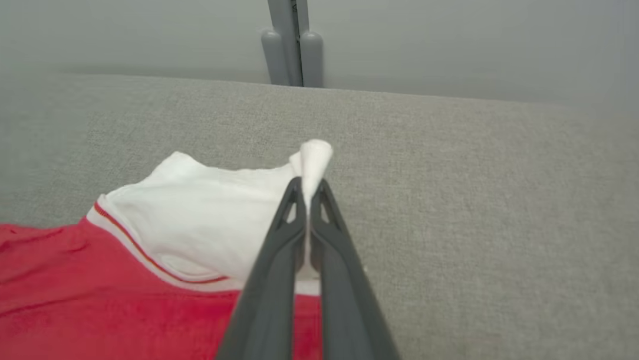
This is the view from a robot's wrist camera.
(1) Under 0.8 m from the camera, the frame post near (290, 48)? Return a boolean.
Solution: True
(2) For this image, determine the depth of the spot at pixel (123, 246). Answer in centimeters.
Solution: About 15.5 cm.
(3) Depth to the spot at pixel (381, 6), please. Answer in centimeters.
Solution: About 42.4 cm.
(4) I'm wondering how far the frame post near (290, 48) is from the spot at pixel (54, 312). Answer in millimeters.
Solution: About 502 mm.
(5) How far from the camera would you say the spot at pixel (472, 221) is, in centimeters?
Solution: About 18.9 cm.
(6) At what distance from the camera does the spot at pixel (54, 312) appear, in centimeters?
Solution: About 15.1 cm.
